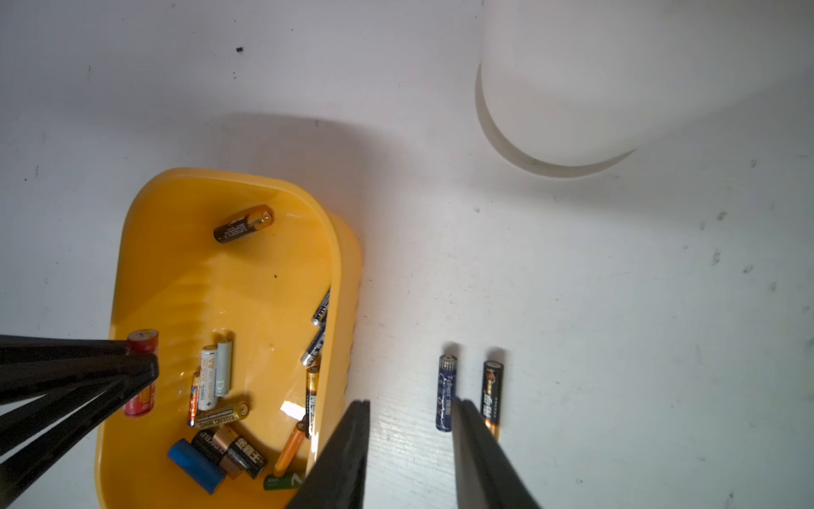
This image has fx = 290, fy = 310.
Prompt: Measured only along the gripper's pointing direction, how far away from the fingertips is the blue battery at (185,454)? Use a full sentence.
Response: The approach depth from the fingertips to the blue battery at (185,454) is about 7.5 cm.

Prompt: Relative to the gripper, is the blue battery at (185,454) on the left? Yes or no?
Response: yes

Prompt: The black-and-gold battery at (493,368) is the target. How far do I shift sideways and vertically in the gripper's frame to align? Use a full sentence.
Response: To line the gripper up with the black-and-gold battery at (493,368) in its own frame, it should move 5.9 cm right and 6.7 cm down.

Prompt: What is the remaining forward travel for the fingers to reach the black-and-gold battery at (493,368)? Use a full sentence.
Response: The black-and-gold battery at (493,368) lies ahead of the gripper tips, along the gripper axis, by 8.1 cm.

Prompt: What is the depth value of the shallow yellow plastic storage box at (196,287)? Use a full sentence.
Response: The shallow yellow plastic storage box at (196,287) has a depth from the camera of 24.7 cm.

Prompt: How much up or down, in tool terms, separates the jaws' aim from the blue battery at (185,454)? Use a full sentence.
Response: The gripper's vertical error to the blue battery at (185,454), expressed in its own frame, is 15.3 cm down.

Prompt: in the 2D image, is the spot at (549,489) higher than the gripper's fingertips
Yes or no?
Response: No.

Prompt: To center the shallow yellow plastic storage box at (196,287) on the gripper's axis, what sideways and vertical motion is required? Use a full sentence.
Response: The alignment correction needed for the shallow yellow plastic storage box at (196,287) in the end effector's frame is 18.3 cm left and 4.7 cm down.

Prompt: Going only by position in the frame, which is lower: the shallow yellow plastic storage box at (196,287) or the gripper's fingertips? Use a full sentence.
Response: The gripper's fingertips are lower in the frame.

